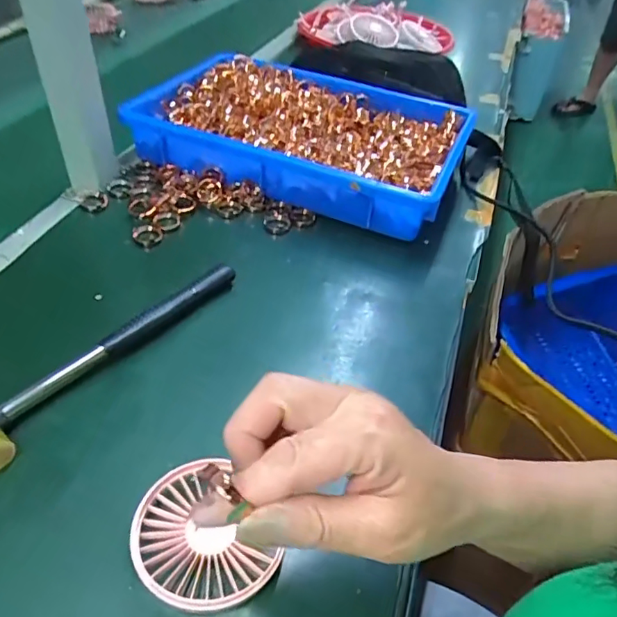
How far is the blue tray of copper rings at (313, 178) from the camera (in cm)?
62.9
